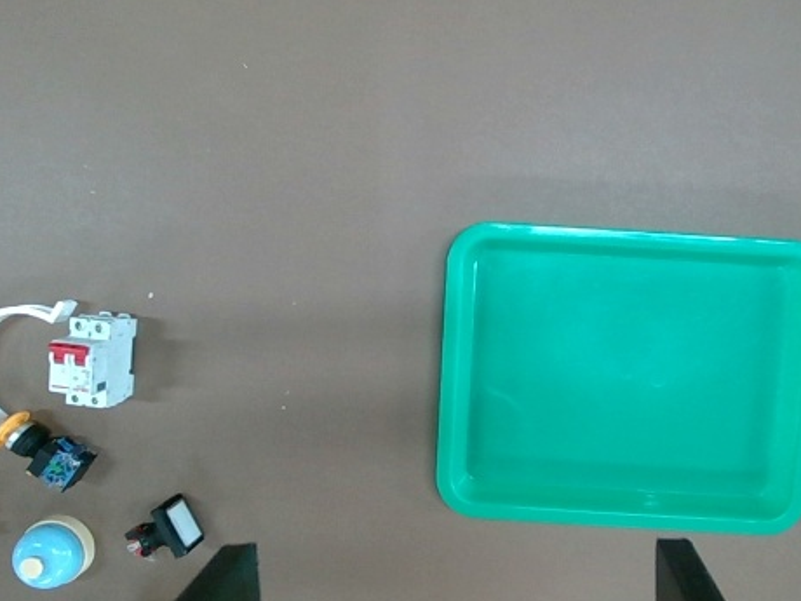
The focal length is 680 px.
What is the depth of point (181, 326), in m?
0.617
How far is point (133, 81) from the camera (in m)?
0.592
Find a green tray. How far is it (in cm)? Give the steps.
Position in the image: (631, 382)
Opposite edges: (624, 525), (642, 232)
Size in the image = sqrt((642 - 624)^2 + (525 - 232)^2) = 294 px
Actual size ≈ 26.1 cm
Depth = focal length * actual size / size in the image = 680 * 26.1 / 294 = 60.4 cm
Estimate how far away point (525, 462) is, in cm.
62.2
